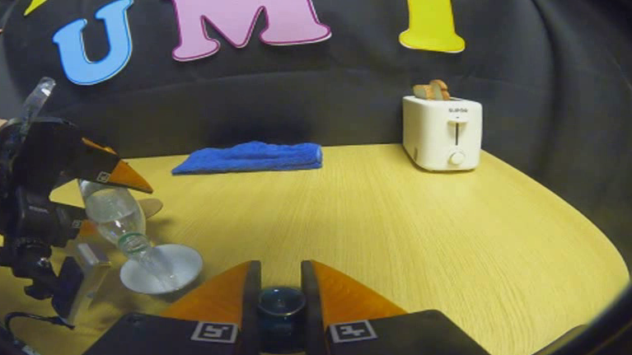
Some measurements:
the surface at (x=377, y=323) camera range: 3 in
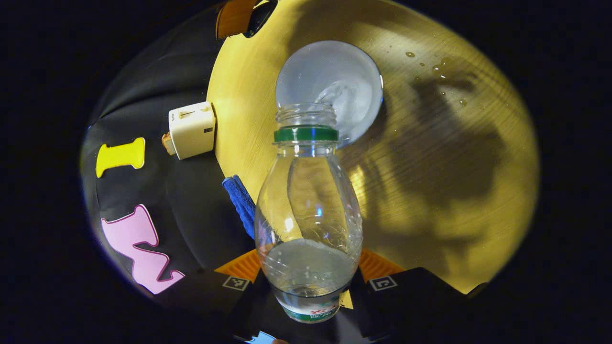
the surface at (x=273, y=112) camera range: 8 in
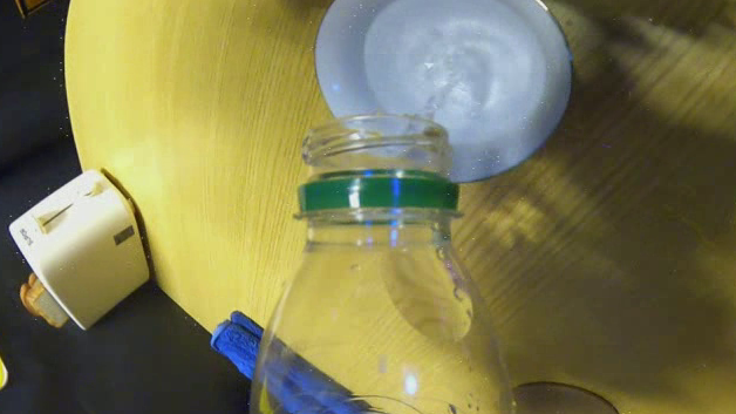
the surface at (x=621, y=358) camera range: 6 in
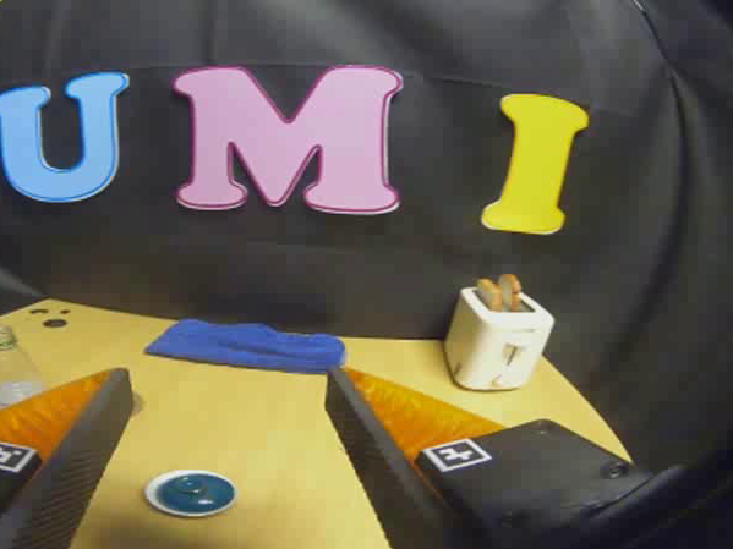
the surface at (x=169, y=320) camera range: 30 in
